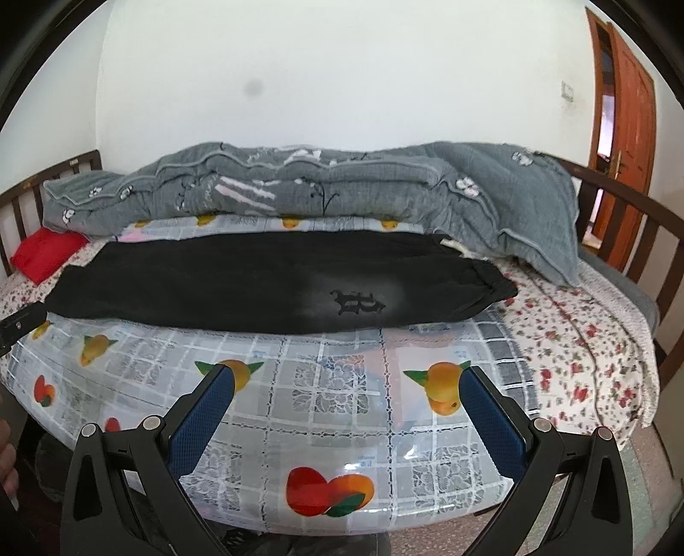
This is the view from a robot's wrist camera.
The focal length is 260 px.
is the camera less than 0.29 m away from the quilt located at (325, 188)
No
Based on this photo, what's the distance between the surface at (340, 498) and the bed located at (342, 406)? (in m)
Approx. 0.097 m
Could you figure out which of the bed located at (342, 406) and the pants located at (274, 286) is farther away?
The pants
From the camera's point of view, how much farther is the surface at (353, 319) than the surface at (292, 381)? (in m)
Approx. 0.059 m
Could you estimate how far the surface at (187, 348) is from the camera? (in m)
Approx. 0.289 m
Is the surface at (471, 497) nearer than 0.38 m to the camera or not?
Yes
